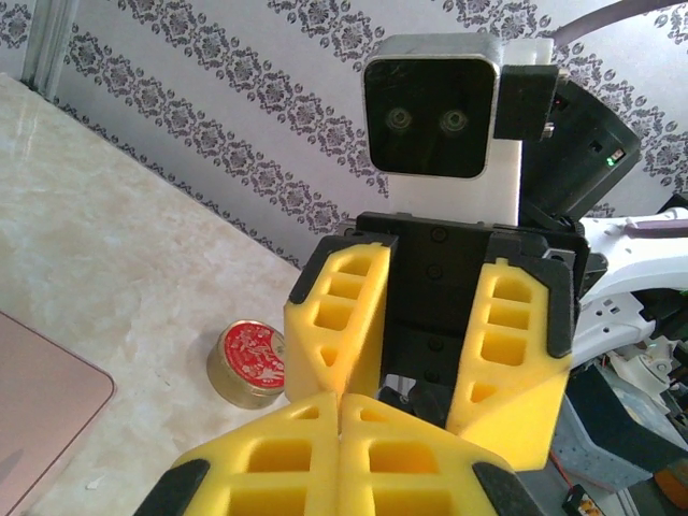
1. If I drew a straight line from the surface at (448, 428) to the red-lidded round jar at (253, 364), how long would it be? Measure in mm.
Around 399 mm, point to point.
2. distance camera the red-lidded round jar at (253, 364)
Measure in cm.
About 47 cm from the camera.
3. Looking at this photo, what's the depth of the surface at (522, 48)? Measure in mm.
It's roughly 128 mm from the lens.
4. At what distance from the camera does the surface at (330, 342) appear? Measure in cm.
12 cm from the camera.
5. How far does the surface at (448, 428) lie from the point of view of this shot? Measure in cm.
The surface at (448, 428) sits about 9 cm away.
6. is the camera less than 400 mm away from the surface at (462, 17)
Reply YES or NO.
NO
